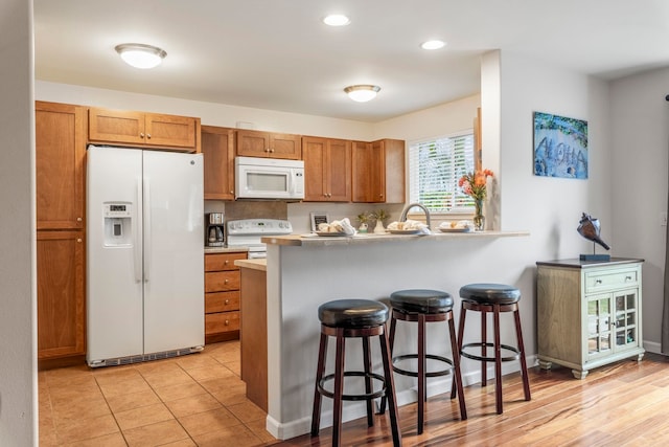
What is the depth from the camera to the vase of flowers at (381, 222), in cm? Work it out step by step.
Edges: (380, 209), (382, 232)
Actual size parallel to the image plane: about 31.0 cm
Size in pixels = sqrt((382 - 380)^2 + (232 - 209)^2) = 23 px
Focal length: about 470 px
Distance = focal length * actual size / size in pixels = 470 * 31.0 / 23 = 633.5 cm
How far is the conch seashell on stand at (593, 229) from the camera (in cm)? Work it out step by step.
Edges: (576, 229), (610, 247)
Actual size parallel to the image plane: about 30.7 cm
Size in pixels = sqrt((610 - 576)^2 + (247 - 229)^2) = 38 px
Distance = focal length * actual size / size in pixels = 470 * 30.7 / 38 = 379.7 cm
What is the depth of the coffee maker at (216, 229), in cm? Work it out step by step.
Edges: (214, 211), (215, 247)
Actual size parallel to the image plane: about 37.0 cm
Size in pixels = sqrt((215 - 214)^2 + (247 - 211)^2) = 36 px
Distance = focal length * actual size / size in pixels = 470 * 37.0 / 36 = 483.1 cm
